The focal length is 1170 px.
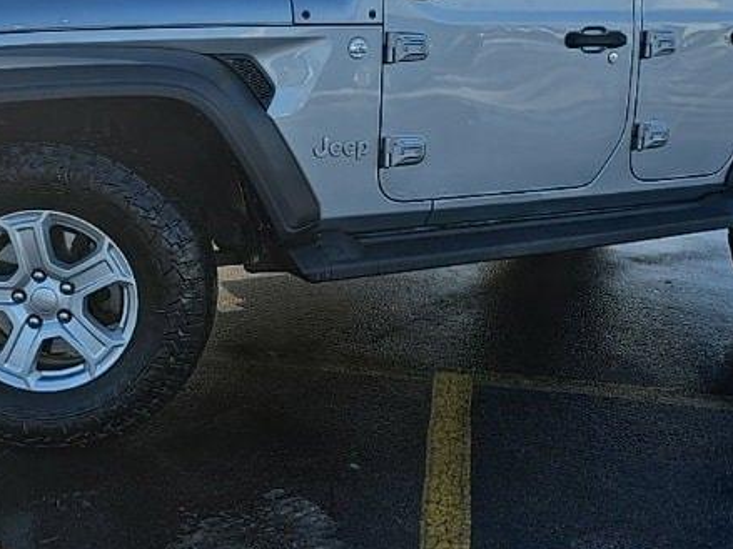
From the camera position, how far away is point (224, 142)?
3.62 meters

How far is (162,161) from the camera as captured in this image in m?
3.81

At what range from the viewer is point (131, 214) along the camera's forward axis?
137 inches

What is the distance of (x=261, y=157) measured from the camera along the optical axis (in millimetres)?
3595

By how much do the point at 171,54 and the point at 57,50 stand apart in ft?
1.08

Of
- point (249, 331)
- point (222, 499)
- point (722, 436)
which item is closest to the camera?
point (222, 499)

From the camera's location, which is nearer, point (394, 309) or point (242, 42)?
point (242, 42)

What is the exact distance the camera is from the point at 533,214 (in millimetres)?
4415

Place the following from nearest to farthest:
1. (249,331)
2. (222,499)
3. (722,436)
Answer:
(222,499)
(722,436)
(249,331)

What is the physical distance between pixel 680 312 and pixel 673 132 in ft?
3.41

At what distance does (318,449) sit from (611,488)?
916mm

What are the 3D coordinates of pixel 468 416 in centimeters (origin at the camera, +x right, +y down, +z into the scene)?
(35, 49, 409)

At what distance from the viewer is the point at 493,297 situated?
5.44 m

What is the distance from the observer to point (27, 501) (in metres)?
3.34

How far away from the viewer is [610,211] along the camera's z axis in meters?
4.63

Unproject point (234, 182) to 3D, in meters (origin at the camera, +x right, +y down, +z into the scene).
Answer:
(-0.44, -0.31, 3.91)

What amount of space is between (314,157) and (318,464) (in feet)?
3.19

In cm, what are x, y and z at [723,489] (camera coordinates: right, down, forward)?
(109, 65, 363)

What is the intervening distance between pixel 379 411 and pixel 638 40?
5.66ft

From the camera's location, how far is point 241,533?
10.6 feet

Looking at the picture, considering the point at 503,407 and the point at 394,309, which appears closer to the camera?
the point at 503,407

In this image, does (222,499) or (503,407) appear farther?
(503,407)

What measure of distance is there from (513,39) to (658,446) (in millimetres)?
1476
